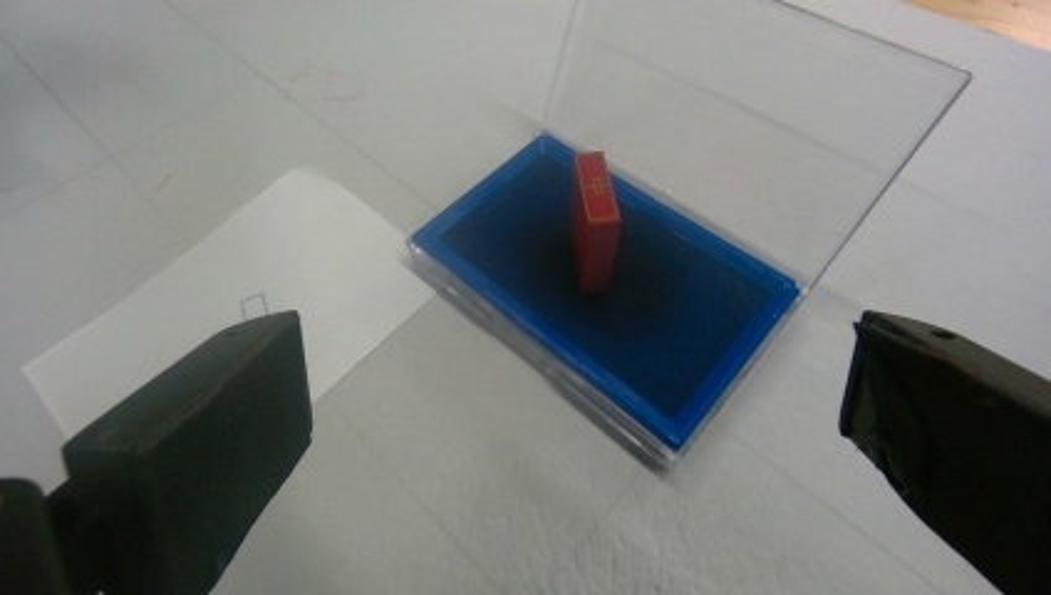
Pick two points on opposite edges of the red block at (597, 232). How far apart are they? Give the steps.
Physical size: about 5.0 cm
Edge pixels: (597, 152), (597, 291)
Size in pixels = 291 - 152 = 139 px
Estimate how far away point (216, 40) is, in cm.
33.6
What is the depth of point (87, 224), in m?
0.26
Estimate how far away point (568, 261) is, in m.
0.21
